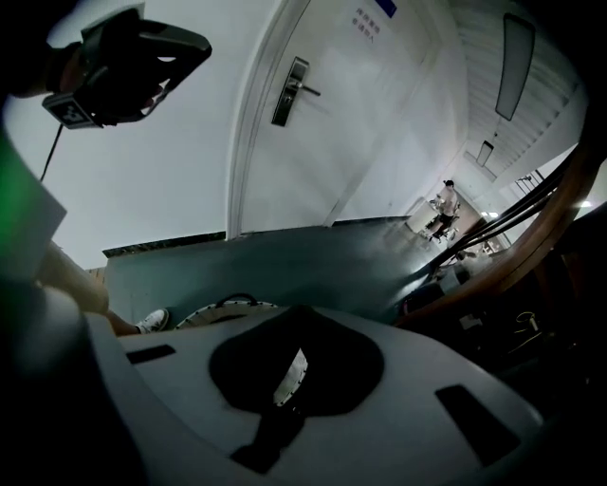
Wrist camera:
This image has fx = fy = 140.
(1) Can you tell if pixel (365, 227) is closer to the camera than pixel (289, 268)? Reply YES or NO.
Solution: NO
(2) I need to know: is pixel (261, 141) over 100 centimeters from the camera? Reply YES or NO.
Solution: NO
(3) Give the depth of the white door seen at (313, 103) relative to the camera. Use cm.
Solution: Its depth is about 59.3 centimeters.
